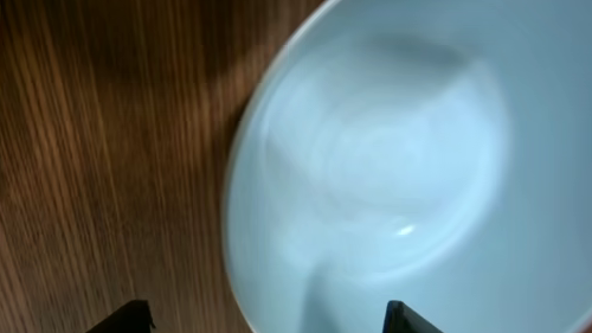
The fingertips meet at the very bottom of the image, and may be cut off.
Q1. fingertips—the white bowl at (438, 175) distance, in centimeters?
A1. About 8.8 cm straight-line.

